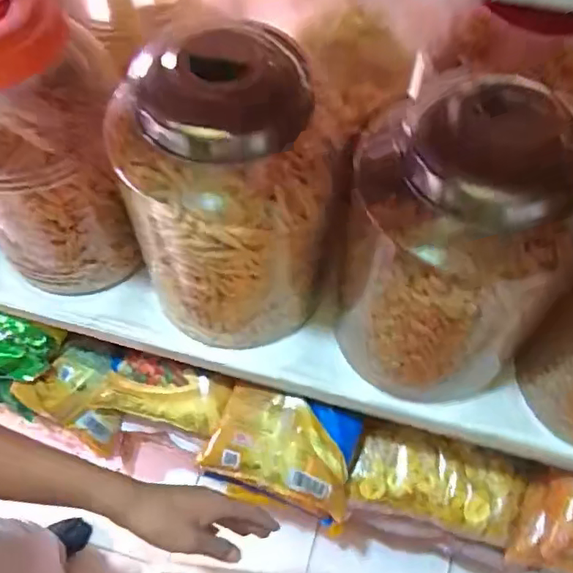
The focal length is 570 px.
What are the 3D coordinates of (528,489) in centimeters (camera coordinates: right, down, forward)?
(37.4, 31.4, 86.4)

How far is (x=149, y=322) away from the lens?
827 mm

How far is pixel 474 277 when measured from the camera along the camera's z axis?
1.880ft

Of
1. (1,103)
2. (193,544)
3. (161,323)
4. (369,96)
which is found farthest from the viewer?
(369,96)

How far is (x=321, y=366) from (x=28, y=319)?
445 mm

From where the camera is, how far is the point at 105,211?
30.06 inches

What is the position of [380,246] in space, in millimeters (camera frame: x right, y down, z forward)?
(100, -41, 624)

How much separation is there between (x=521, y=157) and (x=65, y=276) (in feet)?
1.997

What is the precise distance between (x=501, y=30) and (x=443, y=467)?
0.609 metres

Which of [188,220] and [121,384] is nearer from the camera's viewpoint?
[188,220]

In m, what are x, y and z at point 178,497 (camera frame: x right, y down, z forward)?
(-0.094, 0.183, 0.477)

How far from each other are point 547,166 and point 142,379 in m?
0.633

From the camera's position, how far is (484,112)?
22.38 inches

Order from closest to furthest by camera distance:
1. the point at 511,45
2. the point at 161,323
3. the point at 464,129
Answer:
the point at 464,129 → the point at 511,45 → the point at 161,323

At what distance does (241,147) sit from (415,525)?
693mm

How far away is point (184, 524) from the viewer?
1.567ft

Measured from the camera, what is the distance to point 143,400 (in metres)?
0.885

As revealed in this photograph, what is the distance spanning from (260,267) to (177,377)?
28.7 cm

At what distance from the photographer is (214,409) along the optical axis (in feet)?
2.809

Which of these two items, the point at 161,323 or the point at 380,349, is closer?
the point at 380,349

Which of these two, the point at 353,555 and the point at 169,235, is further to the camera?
the point at 353,555

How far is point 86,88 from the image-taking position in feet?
2.492

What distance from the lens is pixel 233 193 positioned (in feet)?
2.056
